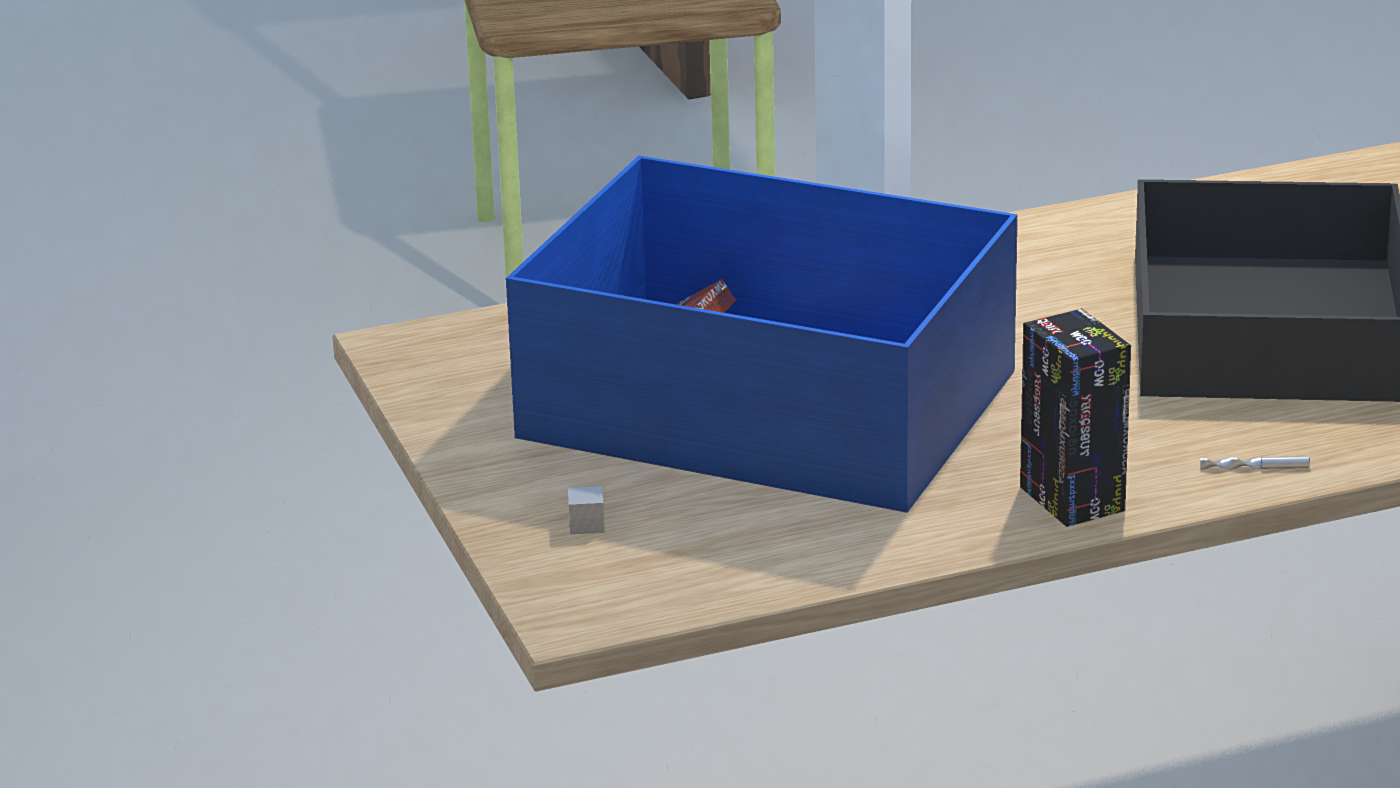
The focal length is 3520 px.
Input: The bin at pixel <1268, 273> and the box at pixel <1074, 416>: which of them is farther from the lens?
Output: The bin.
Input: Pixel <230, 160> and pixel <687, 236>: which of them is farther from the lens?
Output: Pixel <230, 160>.
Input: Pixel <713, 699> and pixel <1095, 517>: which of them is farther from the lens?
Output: Pixel <713, 699>.
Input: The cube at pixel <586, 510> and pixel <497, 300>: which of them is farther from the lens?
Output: Pixel <497, 300>.
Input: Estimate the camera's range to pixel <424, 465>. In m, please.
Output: About 3.32 m.
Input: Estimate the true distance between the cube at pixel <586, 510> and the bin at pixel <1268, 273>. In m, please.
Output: About 0.85 m.
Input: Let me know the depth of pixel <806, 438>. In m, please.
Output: About 3.22 m.
